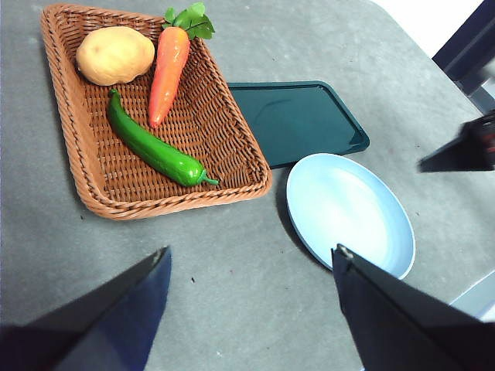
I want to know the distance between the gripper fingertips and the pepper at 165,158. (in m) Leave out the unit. 0.264
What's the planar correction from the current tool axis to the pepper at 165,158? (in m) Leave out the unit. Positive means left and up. (0.093, -0.032)
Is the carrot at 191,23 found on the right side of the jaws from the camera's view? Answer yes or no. No
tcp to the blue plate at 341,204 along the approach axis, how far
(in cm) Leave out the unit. 34.6
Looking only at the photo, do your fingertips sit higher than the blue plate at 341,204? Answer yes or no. No
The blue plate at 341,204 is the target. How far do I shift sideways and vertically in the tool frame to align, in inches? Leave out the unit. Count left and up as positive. (-5.0, -5.1)
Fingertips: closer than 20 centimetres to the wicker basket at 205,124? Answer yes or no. No
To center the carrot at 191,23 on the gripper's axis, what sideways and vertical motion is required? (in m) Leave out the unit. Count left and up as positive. (0.080, 0.109)
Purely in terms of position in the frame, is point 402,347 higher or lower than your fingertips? Lower
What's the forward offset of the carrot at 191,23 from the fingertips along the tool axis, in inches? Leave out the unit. 15.1
